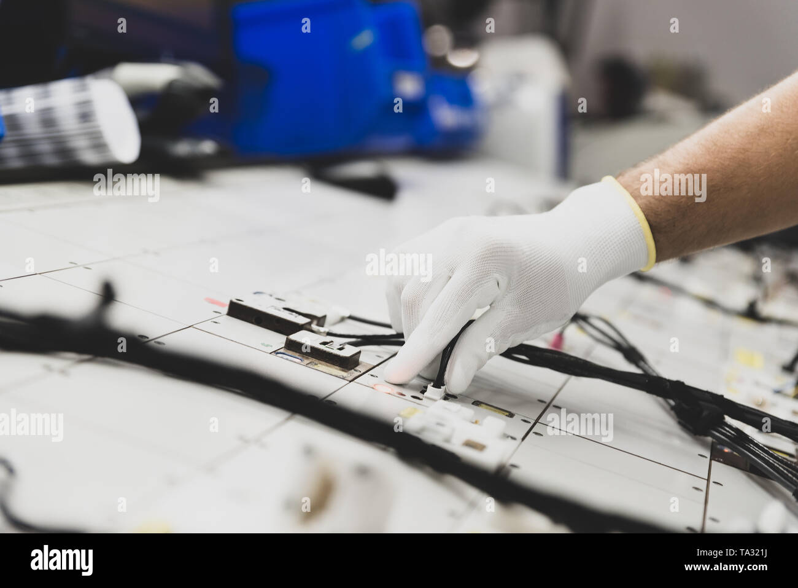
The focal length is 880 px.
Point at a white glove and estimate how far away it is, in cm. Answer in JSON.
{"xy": [511, 277], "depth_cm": 55.8}
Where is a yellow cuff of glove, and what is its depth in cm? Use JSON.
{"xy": [639, 220], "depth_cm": 59.3}
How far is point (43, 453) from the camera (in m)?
0.415
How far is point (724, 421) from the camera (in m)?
0.553
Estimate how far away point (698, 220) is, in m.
0.583
